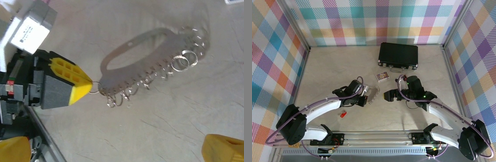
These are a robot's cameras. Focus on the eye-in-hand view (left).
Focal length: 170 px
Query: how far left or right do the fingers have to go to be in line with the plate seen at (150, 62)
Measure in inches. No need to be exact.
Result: 2 in to the right
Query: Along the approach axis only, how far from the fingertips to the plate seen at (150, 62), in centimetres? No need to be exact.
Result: 19 cm
